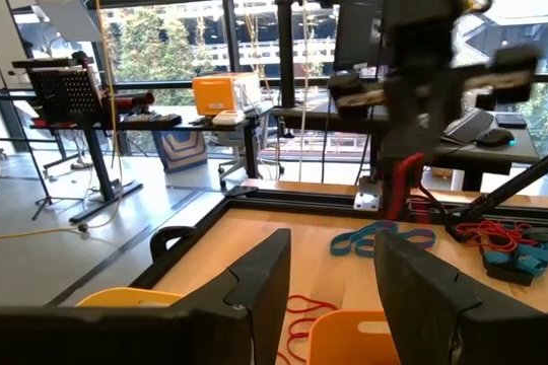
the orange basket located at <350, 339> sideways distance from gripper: right by 4 centimeters
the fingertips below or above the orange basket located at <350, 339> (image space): above
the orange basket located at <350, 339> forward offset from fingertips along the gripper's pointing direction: 16 centimeters
